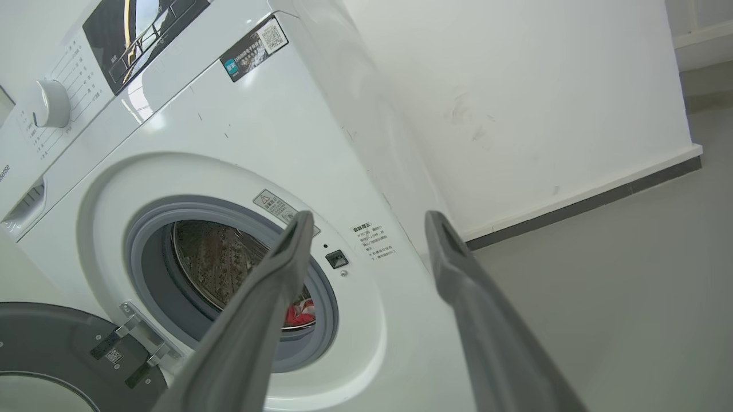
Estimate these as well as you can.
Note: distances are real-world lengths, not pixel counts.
> What's the as-the-crow-flies distance from point (118, 291) to point (92, 382)? Round it. Answer in a sentence.
The distance of point (118, 291) from point (92, 382) is about 0.14 meters.
> need distance point (436, 119) to point (459, 55)
Round it. Answer in a sentence.
The Euclidean distance from point (436, 119) to point (459, 55) measures 0.17 meters.
> closer one? point (265, 69) / point (118, 291)
Answer in a sentence.
Between point (265, 69) and point (118, 291), the one closer to the camera is point (265, 69).
